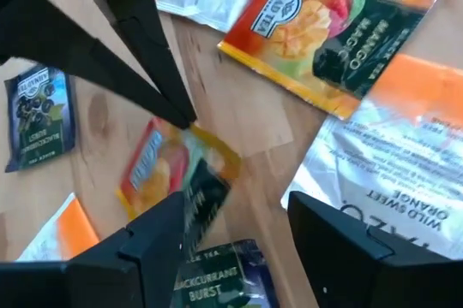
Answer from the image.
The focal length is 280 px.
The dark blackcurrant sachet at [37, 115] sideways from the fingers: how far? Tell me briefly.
Best guess: 137 mm to the left.
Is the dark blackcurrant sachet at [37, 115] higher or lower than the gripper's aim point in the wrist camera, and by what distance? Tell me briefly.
Approximately 14 mm up.
